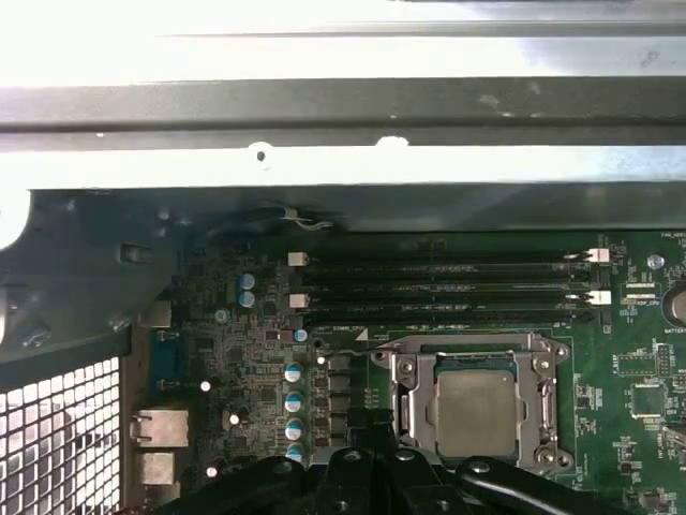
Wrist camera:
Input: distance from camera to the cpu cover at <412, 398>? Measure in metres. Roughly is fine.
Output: approx. 0.21 metres
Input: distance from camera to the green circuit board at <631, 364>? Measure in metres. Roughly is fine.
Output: approx. 0.22 metres
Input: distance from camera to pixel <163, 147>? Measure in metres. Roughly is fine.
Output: approx. 0.07 metres
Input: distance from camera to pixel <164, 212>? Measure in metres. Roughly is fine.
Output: approx. 0.16 metres
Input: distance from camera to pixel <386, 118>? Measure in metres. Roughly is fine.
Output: approx. 0.07 metres
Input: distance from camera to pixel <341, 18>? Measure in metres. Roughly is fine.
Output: approx. 0.25 metres
